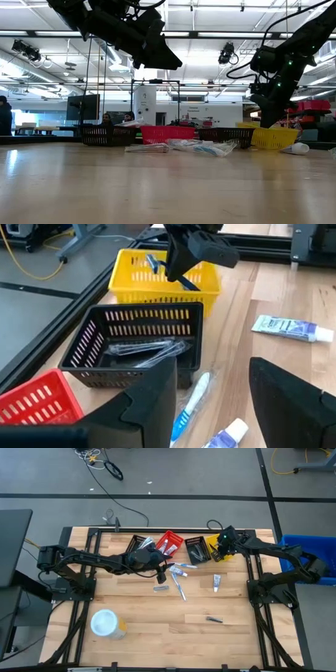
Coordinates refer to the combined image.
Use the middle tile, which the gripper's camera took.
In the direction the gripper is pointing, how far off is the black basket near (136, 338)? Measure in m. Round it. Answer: Projected onto the approach axis, the distance from the fingertips to the black basket near (136, 338) comes to 0.27 m.
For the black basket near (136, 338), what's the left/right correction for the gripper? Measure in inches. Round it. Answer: To line the gripper up with the black basket near (136, 338), it needs to move 3 in to the left.
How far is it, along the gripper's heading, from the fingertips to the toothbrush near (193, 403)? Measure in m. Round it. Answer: Moving straight along its axis, the tool tip reaches the level of the toothbrush near (193, 403) after 0.16 m.
